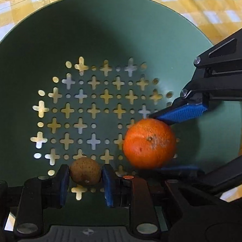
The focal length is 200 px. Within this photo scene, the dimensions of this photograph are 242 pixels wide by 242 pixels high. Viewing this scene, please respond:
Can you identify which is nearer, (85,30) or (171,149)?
(171,149)

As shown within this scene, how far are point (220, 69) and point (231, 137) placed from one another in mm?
53

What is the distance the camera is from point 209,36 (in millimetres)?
267

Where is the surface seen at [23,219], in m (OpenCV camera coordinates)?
(-0.033, 0.035, 0.061)

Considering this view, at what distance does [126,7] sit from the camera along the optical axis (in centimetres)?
16.4

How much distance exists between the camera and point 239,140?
0.136m

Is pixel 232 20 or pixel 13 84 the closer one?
pixel 13 84

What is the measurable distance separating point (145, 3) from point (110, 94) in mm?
100

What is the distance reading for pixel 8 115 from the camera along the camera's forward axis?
5.82 inches

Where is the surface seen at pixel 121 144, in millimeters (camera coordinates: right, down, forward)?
(0, 23, 203)

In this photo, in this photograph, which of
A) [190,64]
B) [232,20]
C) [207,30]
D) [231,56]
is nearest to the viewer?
[231,56]

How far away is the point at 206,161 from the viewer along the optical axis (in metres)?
0.158

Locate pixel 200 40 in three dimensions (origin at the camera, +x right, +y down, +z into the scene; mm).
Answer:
(72, -69, 159)

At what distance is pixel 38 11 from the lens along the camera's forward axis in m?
0.136

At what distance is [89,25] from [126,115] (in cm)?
9.7

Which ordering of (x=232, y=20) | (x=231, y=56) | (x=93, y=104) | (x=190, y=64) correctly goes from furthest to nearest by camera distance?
(x=232, y=20)
(x=93, y=104)
(x=190, y=64)
(x=231, y=56)

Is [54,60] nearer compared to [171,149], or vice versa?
[171,149]

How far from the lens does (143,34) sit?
0.612ft

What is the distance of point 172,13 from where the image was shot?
15.7cm

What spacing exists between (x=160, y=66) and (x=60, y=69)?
0.341 ft

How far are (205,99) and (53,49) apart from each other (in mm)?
141

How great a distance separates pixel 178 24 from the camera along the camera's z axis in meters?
0.162

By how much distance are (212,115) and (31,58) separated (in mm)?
166
